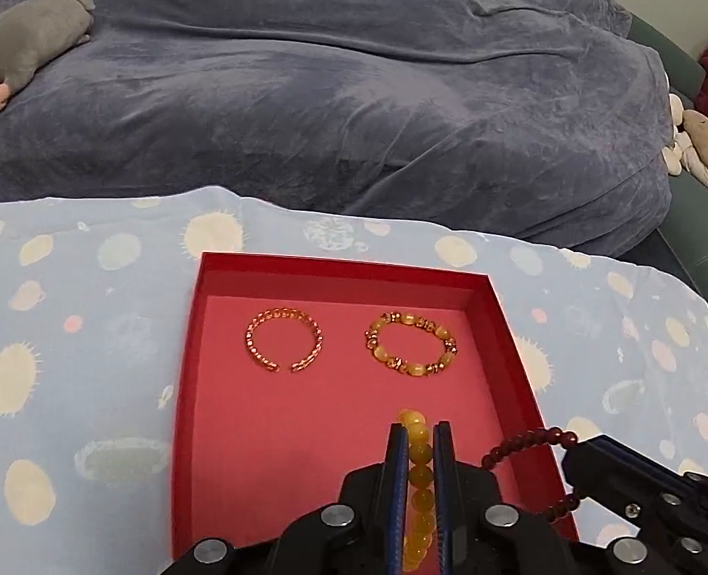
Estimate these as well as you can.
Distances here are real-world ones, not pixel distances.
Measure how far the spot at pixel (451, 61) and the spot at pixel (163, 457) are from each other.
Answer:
1189 mm
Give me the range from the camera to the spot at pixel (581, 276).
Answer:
484 mm
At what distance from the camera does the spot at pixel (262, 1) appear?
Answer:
923 mm
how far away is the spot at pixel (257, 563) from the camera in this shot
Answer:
69 mm
